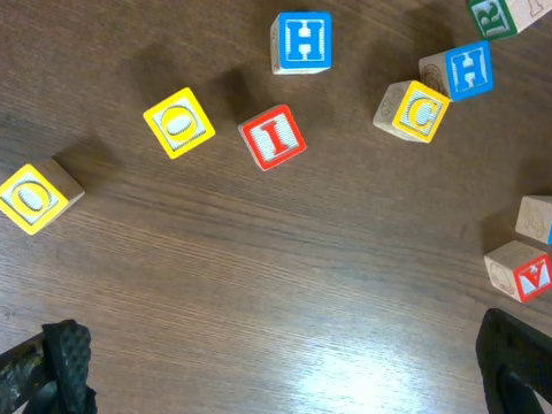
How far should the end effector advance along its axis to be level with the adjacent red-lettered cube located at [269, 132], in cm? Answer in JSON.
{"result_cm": 14.5}
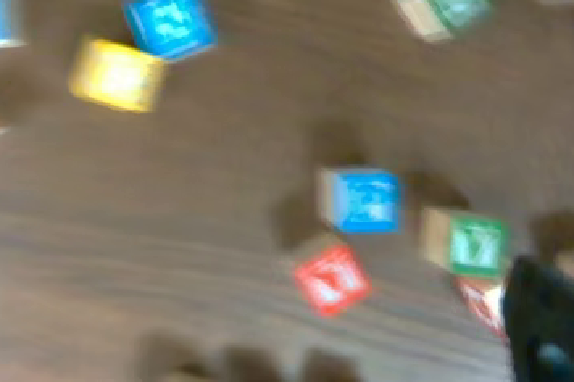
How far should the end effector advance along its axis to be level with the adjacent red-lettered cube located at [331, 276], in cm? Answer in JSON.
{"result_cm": 14.1}
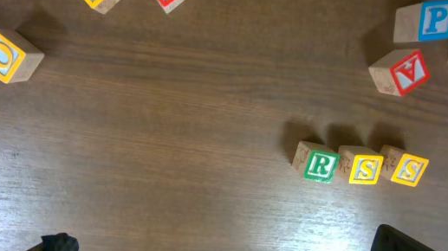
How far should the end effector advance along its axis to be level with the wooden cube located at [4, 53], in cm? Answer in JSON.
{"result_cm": 15.3}
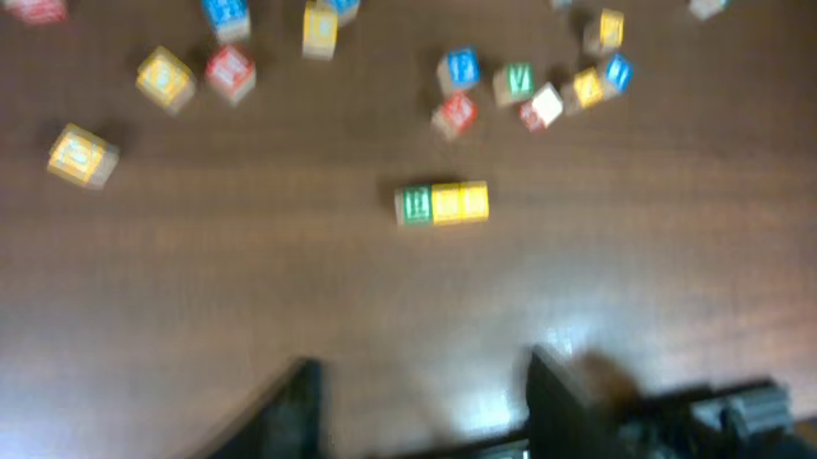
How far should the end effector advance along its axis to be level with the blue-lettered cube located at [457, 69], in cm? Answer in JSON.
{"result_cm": 38.0}
